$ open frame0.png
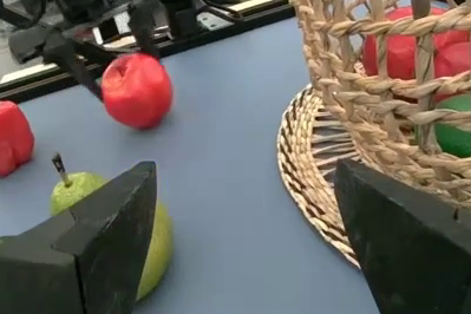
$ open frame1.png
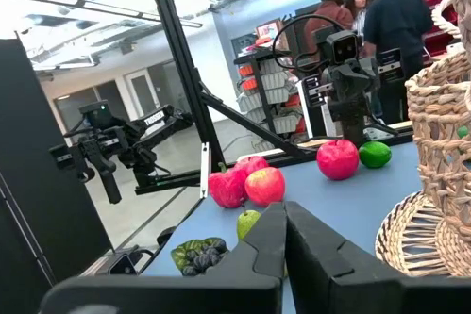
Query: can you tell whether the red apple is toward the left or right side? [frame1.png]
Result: Right.
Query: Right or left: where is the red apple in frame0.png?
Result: Left.
